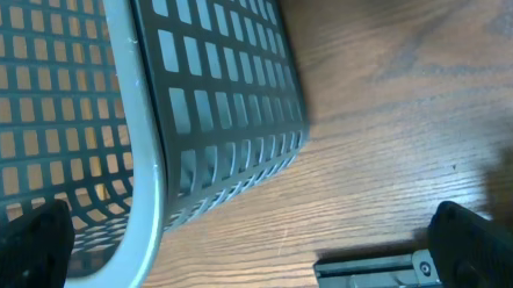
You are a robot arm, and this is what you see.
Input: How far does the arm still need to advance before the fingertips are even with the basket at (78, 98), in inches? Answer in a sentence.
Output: Counting only the direction the gripper points, the basket at (78, 98) is ahead of the jaw tips by 10.6 in.
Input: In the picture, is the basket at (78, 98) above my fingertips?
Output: Yes.
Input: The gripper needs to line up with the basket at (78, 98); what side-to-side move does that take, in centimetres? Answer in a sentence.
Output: Lining my fingers up with the basket at (78, 98) takes a sideways move of 17.3 cm left.
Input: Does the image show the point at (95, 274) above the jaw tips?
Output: No.
